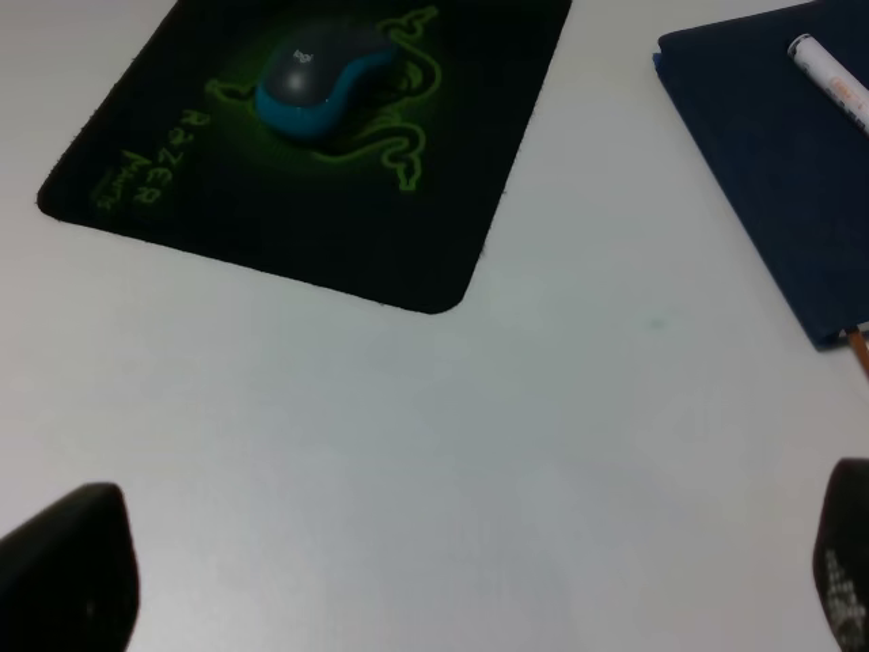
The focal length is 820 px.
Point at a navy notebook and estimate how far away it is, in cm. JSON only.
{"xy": [785, 155], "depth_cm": 43.6}
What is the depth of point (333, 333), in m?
0.41
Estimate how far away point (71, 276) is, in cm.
43.2
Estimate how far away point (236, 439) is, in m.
0.38
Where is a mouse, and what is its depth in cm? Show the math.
Pixel: (315, 71)
Opposite edges: (282, 41), (350, 100)
Size in the image = sqrt((350 - 282)**2 + (100 - 41)**2) = 90 px
True size ~ 5.1 cm
Distance = focal length * true size / size in the image = 820 * 5.1 / 90 = 46.5 cm
